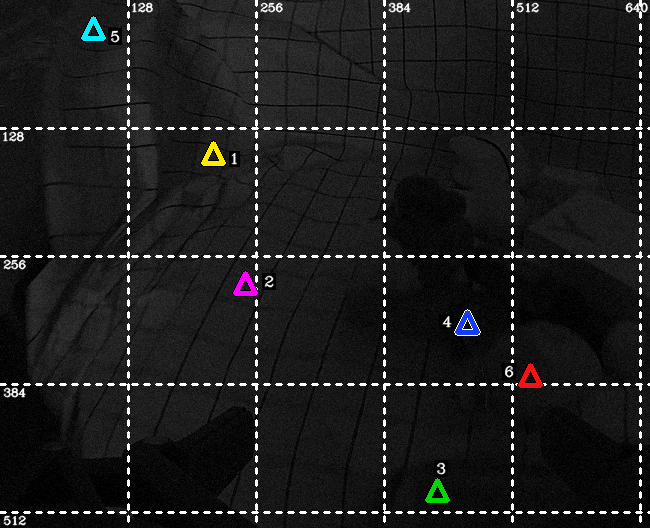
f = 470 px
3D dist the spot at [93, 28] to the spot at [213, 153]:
19 centimeters.
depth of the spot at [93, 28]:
39 centimeters.
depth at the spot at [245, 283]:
38 centimeters.
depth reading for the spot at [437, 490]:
22 centimeters.
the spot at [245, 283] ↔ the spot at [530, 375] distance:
23 centimeters.
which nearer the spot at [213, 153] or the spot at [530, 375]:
The spot at [530, 375].
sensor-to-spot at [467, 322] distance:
28 centimeters.
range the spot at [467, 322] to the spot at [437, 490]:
11 centimeters.
